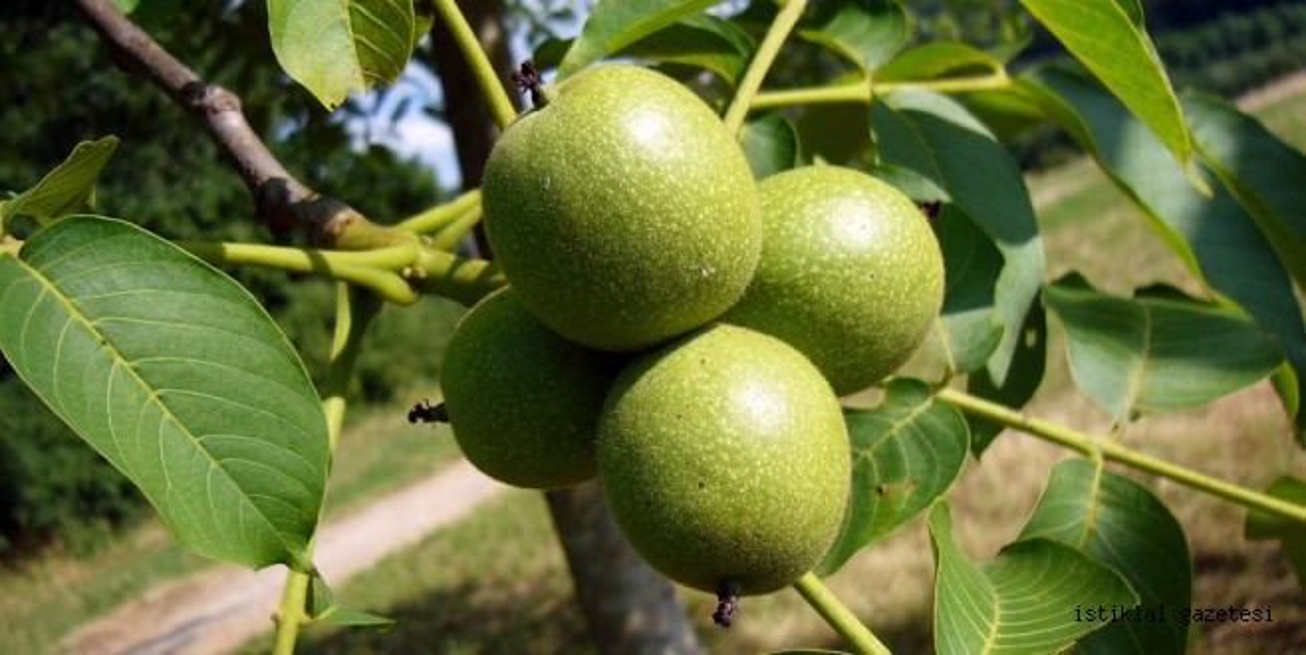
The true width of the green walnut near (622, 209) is four centimetres.
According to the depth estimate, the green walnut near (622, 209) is twenty-nine centimetres from the camera.
